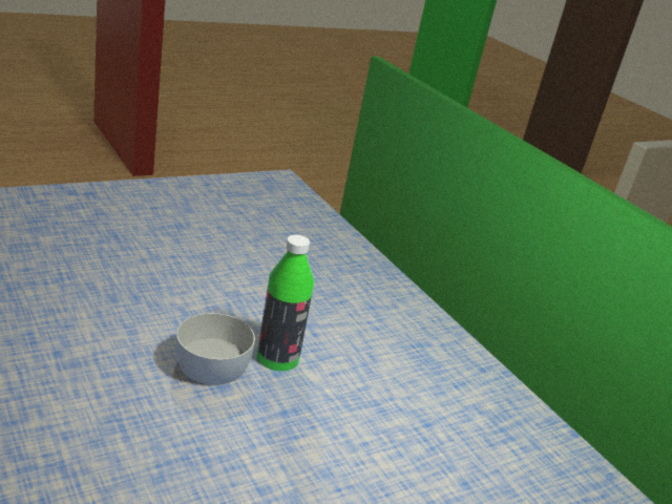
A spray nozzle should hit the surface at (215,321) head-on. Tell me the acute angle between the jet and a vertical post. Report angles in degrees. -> Approx. 87°.
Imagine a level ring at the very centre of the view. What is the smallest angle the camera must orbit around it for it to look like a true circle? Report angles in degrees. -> Approx. 62°.
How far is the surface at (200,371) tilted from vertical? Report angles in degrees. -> Approx. 8°.
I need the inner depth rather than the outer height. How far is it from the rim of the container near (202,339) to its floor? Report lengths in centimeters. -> Approx. 4.1 cm.
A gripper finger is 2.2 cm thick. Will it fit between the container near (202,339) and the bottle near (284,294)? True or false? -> False.
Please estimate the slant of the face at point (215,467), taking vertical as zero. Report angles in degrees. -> Approx. 90°.
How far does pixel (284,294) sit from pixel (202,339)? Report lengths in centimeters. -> Approx. 16.5 cm.
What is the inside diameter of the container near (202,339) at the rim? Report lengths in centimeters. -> Approx. 10.5 cm.
